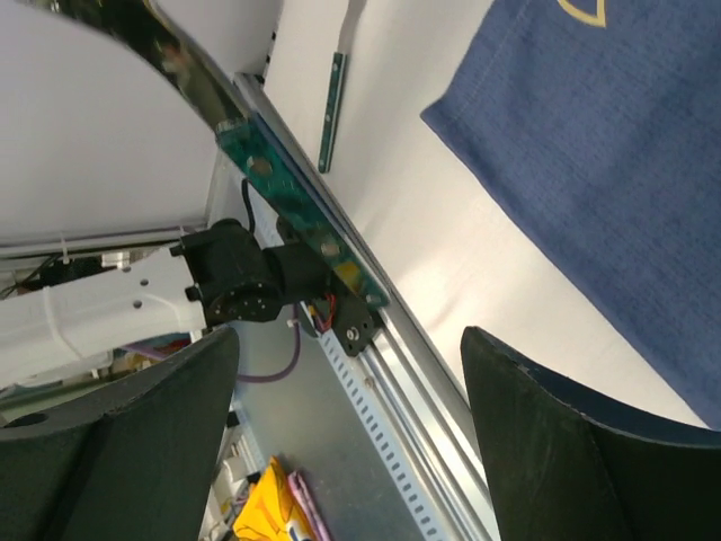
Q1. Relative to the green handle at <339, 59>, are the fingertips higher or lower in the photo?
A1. lower

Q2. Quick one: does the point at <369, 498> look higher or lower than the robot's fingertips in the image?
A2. lower

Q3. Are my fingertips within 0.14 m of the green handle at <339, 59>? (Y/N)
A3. N

